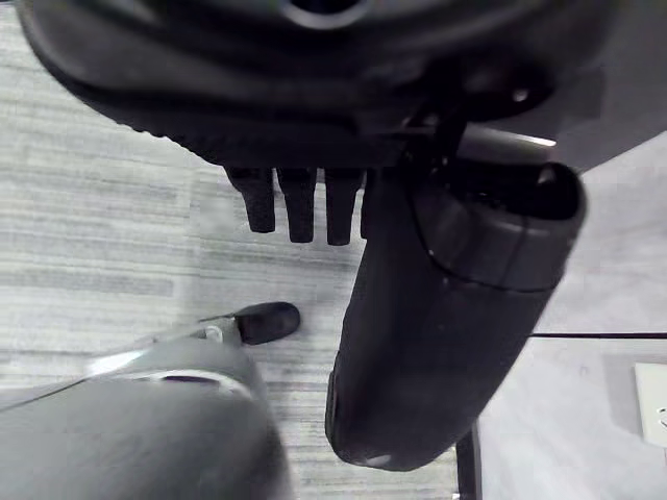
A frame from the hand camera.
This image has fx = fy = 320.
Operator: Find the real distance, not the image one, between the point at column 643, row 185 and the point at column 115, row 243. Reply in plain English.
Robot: They're about 30.0 inches apart.
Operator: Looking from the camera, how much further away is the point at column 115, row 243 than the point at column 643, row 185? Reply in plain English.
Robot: It's 7.5 inches farther away.
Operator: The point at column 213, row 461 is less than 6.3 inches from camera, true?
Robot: yes
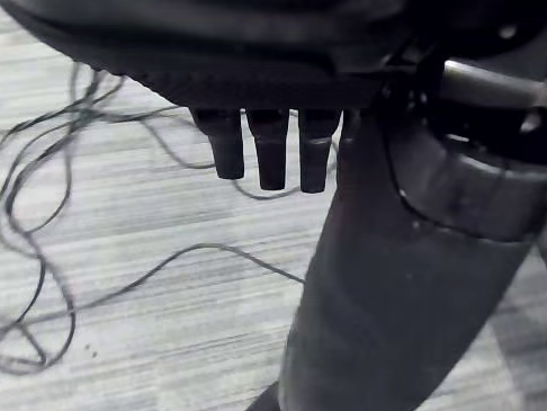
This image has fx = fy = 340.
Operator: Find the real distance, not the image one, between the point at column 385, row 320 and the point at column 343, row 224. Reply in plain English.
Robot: They're about 1.3 inches apart.
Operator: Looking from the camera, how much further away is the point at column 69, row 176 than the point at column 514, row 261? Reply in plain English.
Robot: It's 26.7 inches farther away.
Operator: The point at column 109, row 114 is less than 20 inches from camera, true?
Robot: no
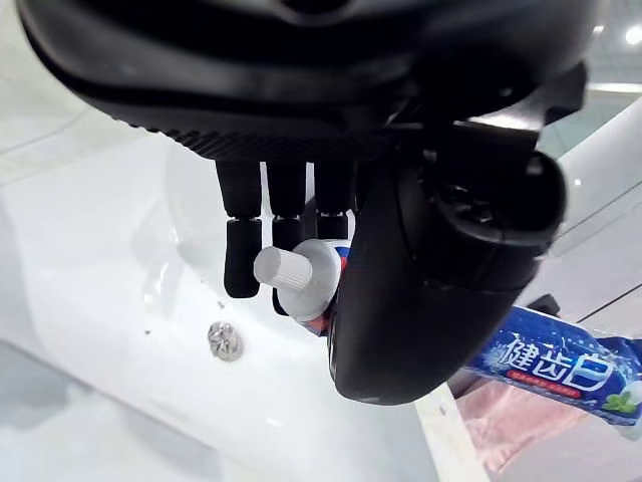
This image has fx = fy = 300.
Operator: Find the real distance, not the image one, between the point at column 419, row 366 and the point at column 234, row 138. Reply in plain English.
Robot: They're about 2.6 inches apart.
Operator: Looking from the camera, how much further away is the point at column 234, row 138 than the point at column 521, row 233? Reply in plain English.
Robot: It's 1.0 inches farther away.
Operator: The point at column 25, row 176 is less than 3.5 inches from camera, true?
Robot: no
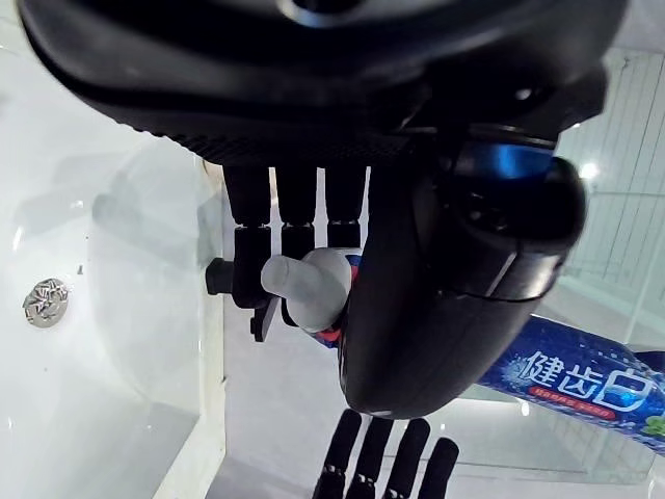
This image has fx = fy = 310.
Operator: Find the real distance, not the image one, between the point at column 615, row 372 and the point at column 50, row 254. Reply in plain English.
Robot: They're about 19.7 inches apart.
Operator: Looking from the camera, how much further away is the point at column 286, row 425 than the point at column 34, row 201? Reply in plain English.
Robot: It's 12.3 inches farther away.
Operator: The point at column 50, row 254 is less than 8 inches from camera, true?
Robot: no
